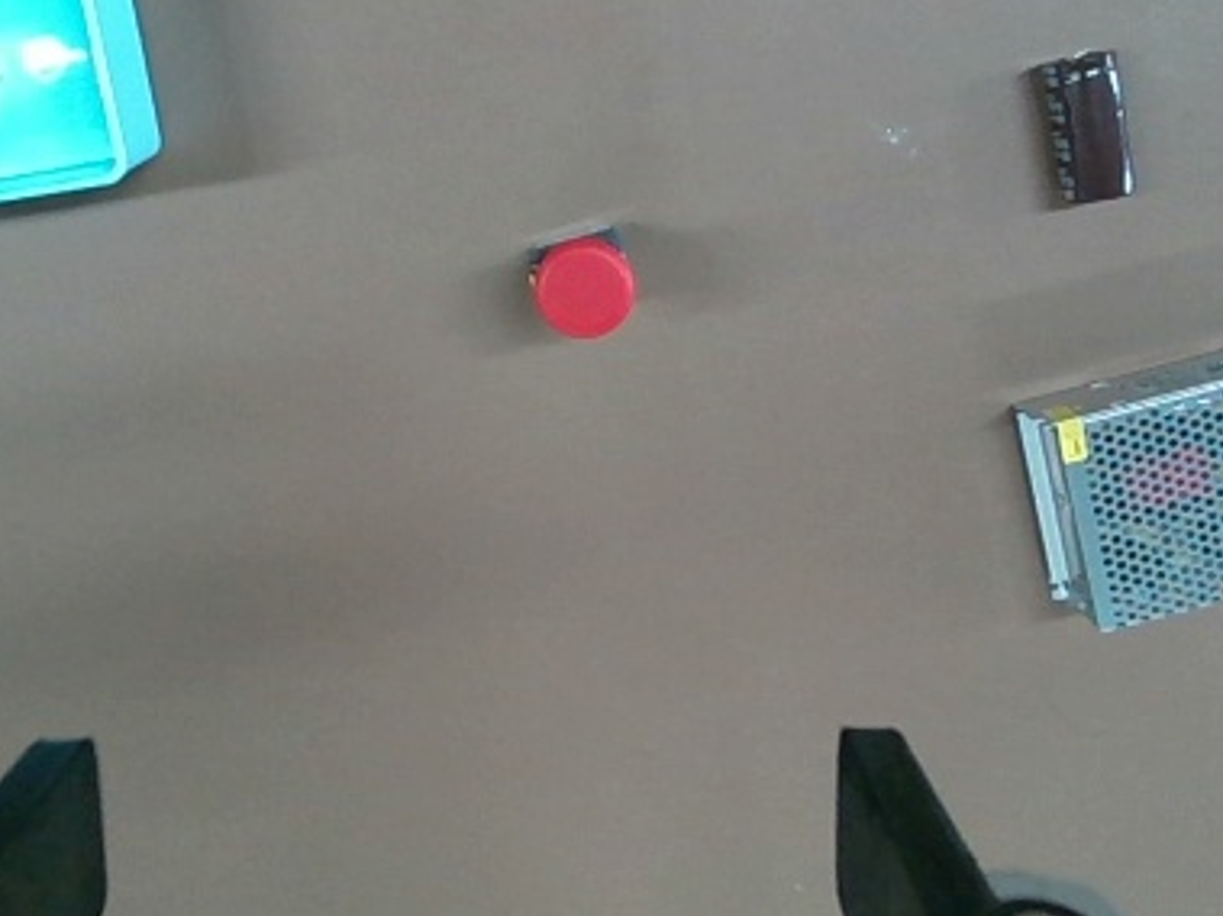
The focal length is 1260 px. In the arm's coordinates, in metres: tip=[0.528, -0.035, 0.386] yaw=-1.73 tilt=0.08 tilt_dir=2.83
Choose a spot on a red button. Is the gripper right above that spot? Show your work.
Red button: pixel (585, 285)
Going straight down, the gripper lands at: (539, 314)
Error right in the picture ≈ 0.018 m
Error up in the picture ≈ 0.011 m
Picture right, in the arm's axes = (cos(yaw), sin(yaw)) = (cos(-1.73), sin(-1.73)) = (-0.159, -0.987)
Picture up, in the arm's axes = (-sin(yaw), cos(yaw)) = (0.987, -0.159)
Move = error right · picture right + error up · picture up = 0.018 · (-0.159, -0.987) + 0.011 · (0.987, -0.159) = (0.008, -0.020) m
New position = tip + move = (0.528, -0.035) + (0.008, -0.020) = (0.536, -0.055) m
Length of the move = √(0.008² + (-0.020)²) = 0.022 m
Lined up (within 0.02 m)? 0.022 ≥ 0.02, so no
